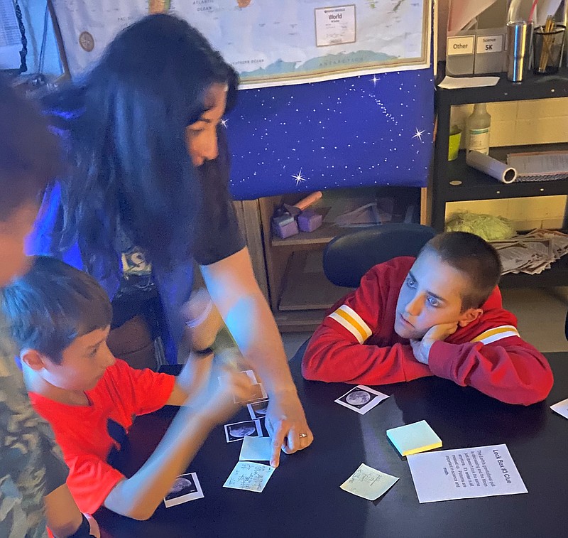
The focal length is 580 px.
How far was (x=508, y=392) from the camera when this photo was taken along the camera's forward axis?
1.19m

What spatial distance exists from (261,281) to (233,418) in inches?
14.2

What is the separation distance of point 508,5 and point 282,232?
129 cm

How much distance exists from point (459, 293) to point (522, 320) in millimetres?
1464

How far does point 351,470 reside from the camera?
1079 millimetres

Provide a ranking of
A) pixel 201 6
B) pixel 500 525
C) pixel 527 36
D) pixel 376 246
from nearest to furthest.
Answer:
1. pixel 500 525
2. pixel 201 6
3. pixel 376 246
4. pixel 527 36

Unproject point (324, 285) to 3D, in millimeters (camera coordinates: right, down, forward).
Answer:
(189, 76, 2666)

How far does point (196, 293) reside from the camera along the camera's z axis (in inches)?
35.8

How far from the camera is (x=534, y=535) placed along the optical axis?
0.94 m

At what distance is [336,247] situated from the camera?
5.53ft

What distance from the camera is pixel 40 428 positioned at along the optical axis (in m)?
0.60

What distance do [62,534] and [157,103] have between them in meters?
0.56

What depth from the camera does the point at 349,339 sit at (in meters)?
1.42

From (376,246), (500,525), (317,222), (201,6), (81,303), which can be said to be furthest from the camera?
(317,222)

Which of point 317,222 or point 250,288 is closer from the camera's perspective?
point 250,288

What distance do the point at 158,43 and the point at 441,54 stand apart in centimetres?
191

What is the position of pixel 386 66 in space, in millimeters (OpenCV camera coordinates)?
(341, -674, 1919)

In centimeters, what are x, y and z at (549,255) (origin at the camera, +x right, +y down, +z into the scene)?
(117, -6, 255)

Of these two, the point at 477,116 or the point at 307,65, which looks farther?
the point at 477,116

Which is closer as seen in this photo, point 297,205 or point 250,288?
point 250,288

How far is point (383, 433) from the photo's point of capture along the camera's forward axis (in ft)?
3.81

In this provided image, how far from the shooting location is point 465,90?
2125 mm

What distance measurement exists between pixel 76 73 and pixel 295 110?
1.34 metres
